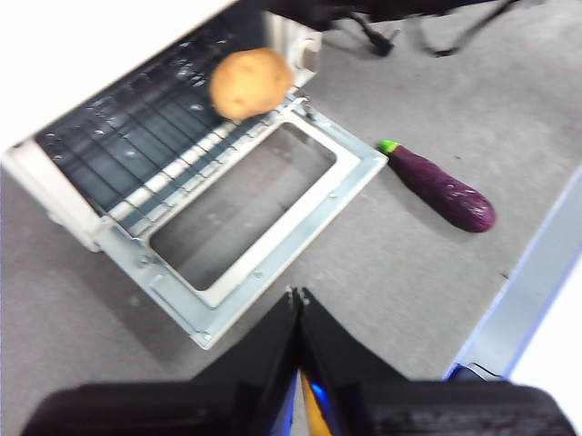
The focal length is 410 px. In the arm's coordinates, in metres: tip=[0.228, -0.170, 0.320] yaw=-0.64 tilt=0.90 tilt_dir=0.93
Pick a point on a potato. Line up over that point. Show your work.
Potato: at (251, 83)
Going straight down, the gripper lands at: (300, 419)
Gap right in the picture ≈ -0.046 m
Gap up in the picture ≈ 0.285 m
Picture right, in the arm's axes = (cos(yaw), sin(yaw)) = (cos(-0.64), sin(-0.64)) = (0.802, -0.597)
Picture up, in the arm's axes = (-sin(yaw), cos(yaw)) = (0.597, 0.802)
Move = gap right × picture right + gap up × picture up = -0.046 × (0.802, -0.597) + 0.285 × (0.597, 0.802) = (0.133, 0.256) m
Goal = tip + move = (0.228, -0.170) + (0.133, 0.256) = (0.361, 0.086) m
Length of the move = √(0.133² + 0.256²) = 0.288 m
Lined up before the move (within 0.02 m)? 0.288 ≥ 0.02, so no
